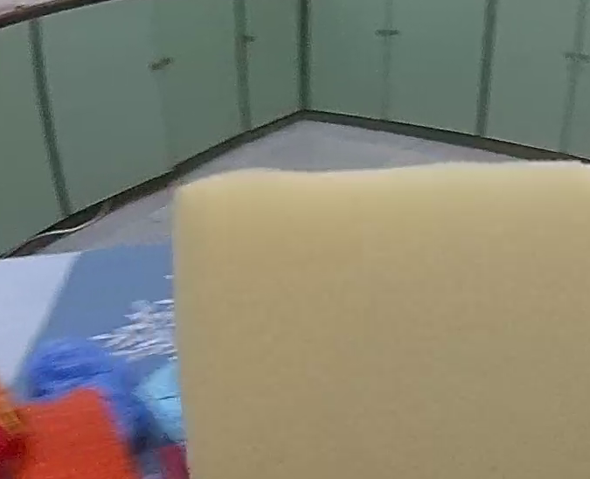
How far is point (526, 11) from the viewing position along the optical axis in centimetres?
176.2

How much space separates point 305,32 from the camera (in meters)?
2.445

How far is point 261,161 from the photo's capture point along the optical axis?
218.3 cm

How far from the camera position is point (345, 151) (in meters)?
2.191

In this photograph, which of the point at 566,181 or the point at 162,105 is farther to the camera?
the point at 162,105

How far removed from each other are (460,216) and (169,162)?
2.057 metres

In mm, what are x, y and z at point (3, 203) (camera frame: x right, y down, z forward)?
(-954, -131, 1535)

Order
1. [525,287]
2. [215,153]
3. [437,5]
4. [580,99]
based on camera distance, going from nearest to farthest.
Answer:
[525,287]
[580,99]
[437,5]
[215,153]

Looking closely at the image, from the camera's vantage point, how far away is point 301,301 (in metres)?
0.083

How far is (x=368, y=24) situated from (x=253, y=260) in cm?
236.0

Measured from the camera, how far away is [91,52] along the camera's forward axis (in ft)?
5.375

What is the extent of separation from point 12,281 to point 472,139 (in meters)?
1.987

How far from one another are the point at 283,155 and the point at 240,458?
85.50 inches

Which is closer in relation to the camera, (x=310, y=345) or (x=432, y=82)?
(x=310, y=345)

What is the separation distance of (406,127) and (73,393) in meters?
2.219

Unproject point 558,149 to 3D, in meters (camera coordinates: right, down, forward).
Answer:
(1.014, -0.376, 1.902)

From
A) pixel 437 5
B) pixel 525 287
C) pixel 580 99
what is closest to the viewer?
pixel 525 287

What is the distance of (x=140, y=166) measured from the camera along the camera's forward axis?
6.369 feet

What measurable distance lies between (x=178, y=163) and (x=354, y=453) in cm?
211.0

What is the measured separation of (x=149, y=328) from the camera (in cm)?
41.3

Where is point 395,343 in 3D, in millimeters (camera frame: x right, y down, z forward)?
(15, 16, 79)

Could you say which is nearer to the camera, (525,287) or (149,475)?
(525,287)

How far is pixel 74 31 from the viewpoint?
1561mm
